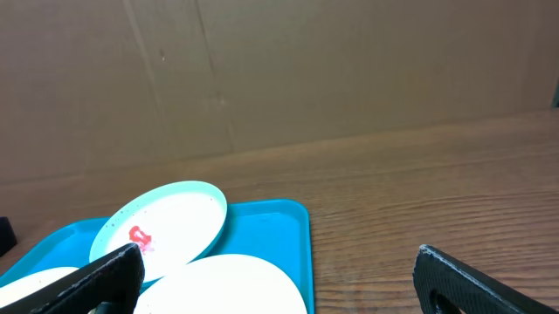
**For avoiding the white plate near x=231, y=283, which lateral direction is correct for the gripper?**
right

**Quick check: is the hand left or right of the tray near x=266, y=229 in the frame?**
right

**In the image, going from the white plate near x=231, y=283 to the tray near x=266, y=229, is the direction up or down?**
up

